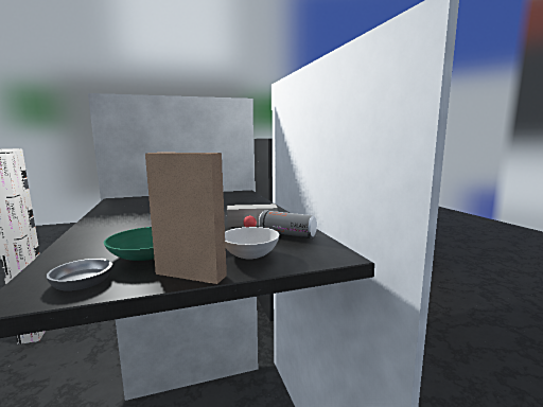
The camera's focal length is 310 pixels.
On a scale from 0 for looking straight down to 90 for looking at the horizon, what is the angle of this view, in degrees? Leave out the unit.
78
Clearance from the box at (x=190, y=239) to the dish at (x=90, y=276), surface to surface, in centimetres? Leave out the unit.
7.1
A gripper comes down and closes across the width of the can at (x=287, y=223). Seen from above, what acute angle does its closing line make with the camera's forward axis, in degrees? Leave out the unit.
27
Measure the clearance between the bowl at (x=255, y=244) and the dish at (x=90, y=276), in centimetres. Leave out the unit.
19.1
